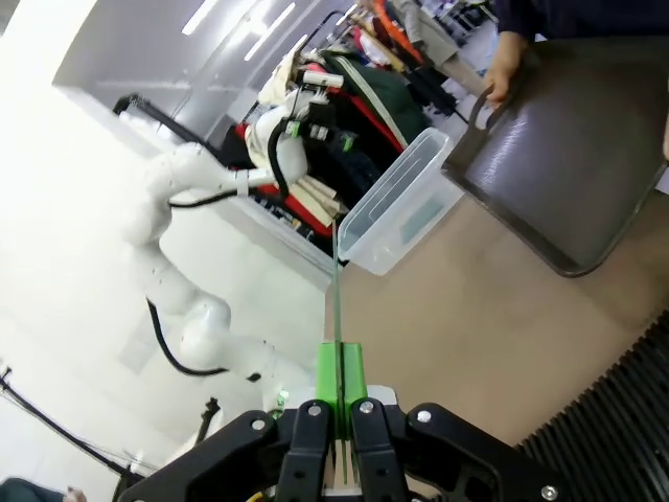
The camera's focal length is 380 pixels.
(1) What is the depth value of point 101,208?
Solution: approx. 1.80 m
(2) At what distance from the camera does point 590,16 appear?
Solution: approx. 0.31 m
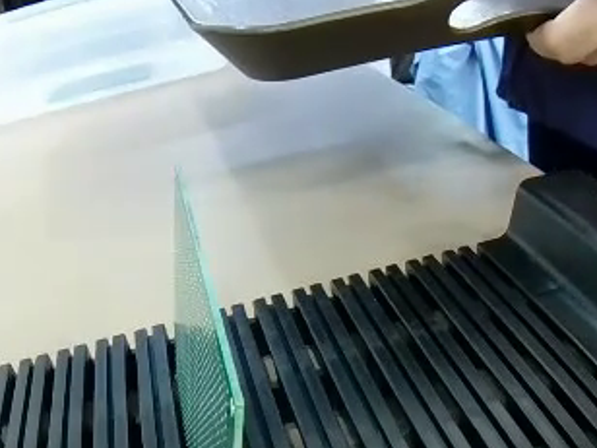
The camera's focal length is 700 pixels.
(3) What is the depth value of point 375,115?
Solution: approx. 0.53 m
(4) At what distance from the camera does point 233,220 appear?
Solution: approx. 0.39 m
